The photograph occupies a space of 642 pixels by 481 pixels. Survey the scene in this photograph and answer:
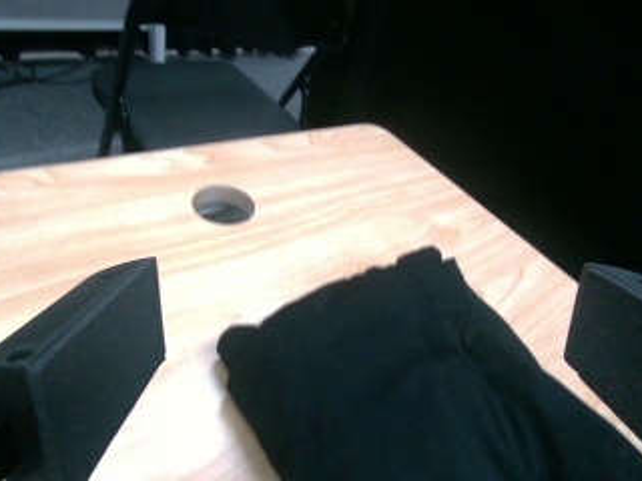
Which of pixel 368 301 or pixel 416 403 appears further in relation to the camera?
pixel 368 301

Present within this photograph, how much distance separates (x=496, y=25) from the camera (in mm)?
990

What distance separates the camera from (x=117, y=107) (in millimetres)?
769

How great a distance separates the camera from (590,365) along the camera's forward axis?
8.4 cm

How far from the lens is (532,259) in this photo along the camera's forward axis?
1.314 feet

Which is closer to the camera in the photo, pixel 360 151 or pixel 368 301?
pixel 368 301

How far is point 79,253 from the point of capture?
27.9cm

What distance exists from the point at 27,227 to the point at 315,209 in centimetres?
21.1

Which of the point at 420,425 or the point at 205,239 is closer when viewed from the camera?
the point at 420,425

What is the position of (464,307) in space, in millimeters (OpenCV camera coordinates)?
(90, 42, 274)

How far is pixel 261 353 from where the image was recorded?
0.22m

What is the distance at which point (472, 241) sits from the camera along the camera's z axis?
1.305 ft

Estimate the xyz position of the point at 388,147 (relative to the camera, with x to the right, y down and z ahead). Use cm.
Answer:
(7.6, -10.5, 49.3)

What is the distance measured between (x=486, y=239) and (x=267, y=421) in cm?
28.3

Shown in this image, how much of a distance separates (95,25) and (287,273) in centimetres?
168.5

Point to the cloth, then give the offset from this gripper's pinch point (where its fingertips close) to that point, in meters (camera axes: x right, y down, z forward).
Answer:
(416, 369), offset (0.042, 0.062, 0.122)

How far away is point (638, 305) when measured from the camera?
73 mm

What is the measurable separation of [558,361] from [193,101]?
0.85 m
